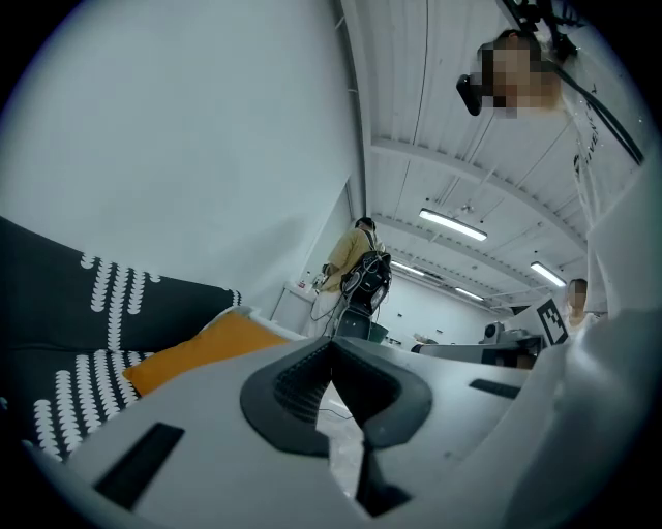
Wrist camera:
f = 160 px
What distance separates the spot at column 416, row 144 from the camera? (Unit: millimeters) 1549
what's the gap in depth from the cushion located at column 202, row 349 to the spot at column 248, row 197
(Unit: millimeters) 412
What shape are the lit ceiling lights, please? Long, thin rectangles
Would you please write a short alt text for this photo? A fisheye view from a gripper in a white room, with patterned and plain cushions on the left and people working in the background.
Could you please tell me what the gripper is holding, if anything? Nothing
